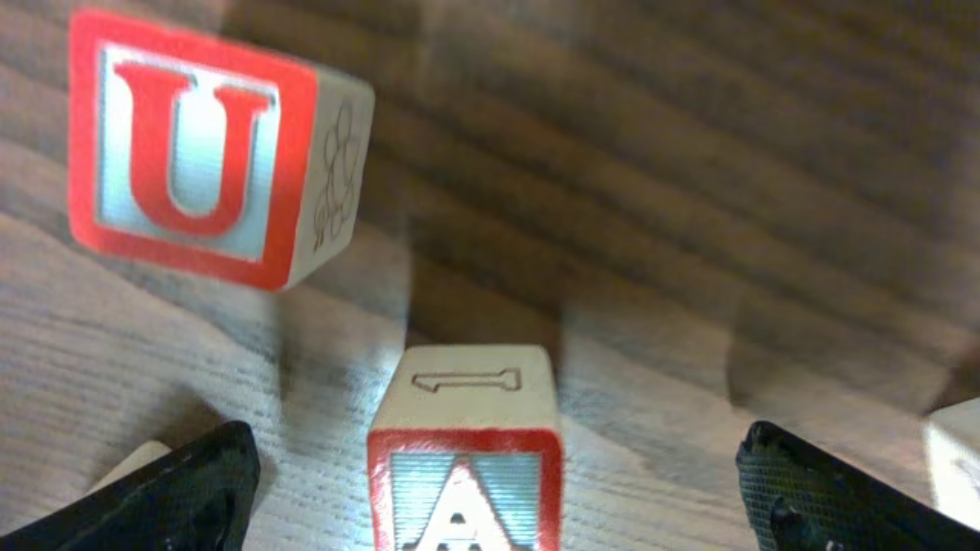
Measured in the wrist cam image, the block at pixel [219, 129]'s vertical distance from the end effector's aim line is 61mm up.
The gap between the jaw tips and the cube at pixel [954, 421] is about 96mm.
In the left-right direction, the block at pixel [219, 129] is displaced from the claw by 33mm left.
